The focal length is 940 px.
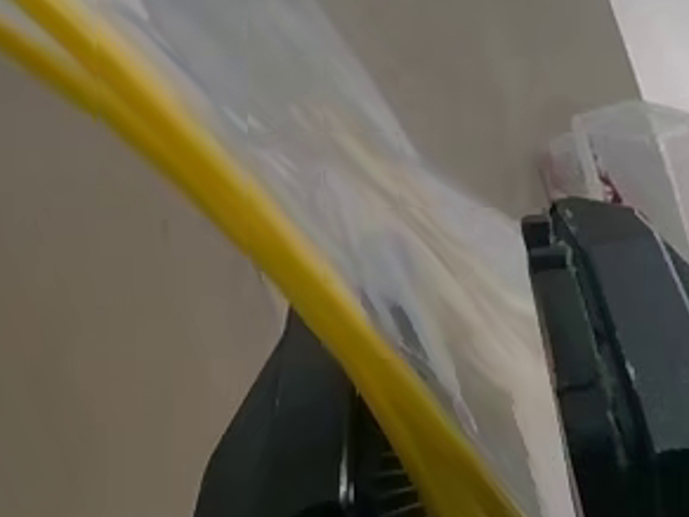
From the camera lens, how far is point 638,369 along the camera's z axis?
2.64 inches

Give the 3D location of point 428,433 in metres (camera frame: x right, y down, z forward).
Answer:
(0.006, 0.013, 0.072)

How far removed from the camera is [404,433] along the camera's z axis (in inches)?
2.86

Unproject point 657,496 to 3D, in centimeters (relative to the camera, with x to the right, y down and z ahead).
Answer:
(2.1, 1.6, 6.4)

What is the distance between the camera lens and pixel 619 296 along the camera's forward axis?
7.3 centimetres

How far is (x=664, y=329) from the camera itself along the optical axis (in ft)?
0.230

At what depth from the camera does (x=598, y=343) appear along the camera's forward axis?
0.236 ft

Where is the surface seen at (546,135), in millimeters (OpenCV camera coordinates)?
(98, -60, 447)

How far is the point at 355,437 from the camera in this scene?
0.229ft

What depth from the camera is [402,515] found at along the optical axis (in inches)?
2.84

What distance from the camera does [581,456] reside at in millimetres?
67

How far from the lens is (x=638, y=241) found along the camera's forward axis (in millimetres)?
79
